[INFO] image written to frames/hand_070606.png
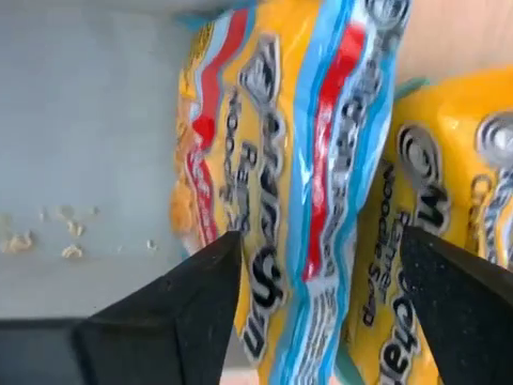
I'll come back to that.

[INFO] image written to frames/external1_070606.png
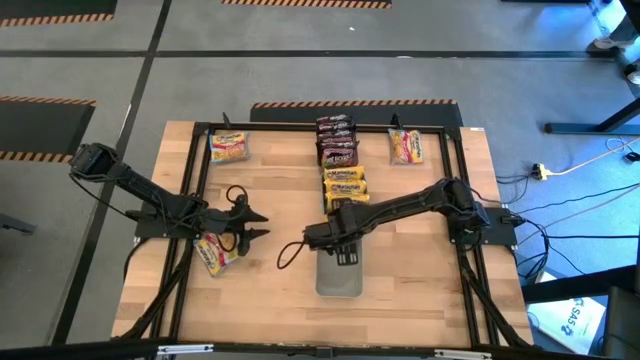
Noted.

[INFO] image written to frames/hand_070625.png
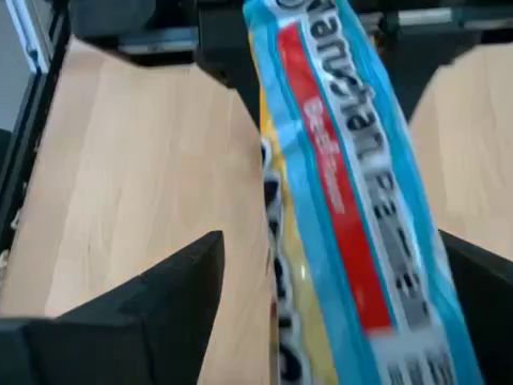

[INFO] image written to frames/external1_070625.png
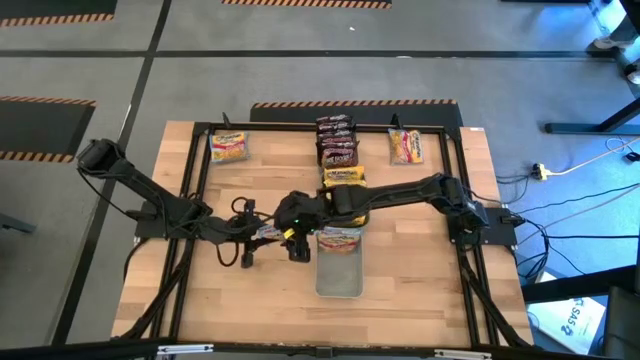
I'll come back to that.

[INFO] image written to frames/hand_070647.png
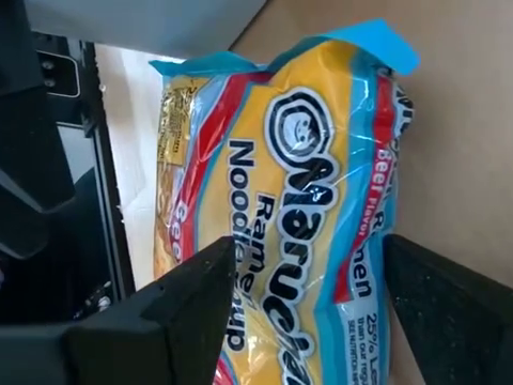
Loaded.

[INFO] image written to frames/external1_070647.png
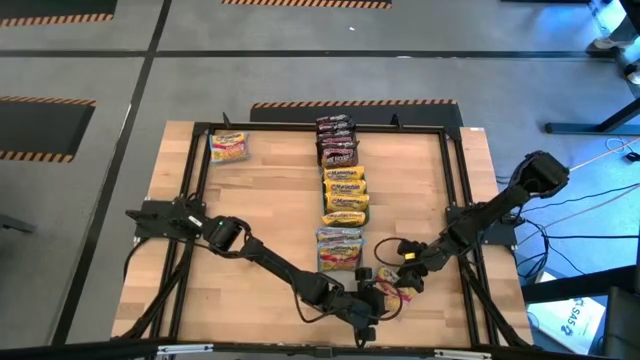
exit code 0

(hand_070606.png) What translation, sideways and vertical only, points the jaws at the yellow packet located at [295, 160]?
8 millimeters to the left / 33 millimeters up
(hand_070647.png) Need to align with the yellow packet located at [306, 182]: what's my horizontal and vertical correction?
5 millimeters to the left / 27 millimeters up
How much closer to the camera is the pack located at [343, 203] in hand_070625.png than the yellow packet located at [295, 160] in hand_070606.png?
22 millimeters
